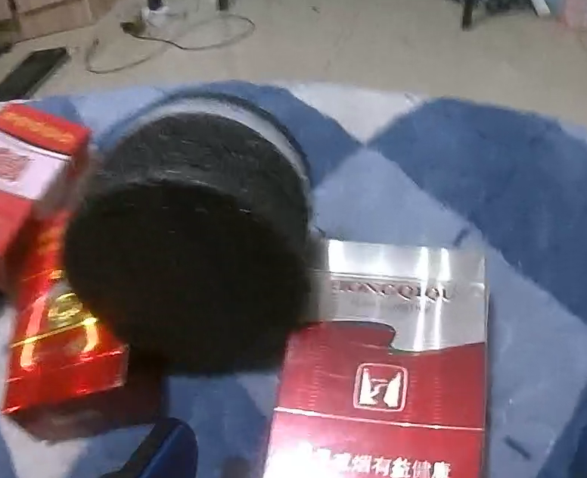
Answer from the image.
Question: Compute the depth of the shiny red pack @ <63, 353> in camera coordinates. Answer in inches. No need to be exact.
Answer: 5

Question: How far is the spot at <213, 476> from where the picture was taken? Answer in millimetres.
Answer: 127

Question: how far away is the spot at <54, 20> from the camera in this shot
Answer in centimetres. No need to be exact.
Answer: 156

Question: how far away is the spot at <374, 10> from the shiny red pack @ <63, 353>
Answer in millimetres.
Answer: 1506

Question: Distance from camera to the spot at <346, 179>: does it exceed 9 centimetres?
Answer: Yes

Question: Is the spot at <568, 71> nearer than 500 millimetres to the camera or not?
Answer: No

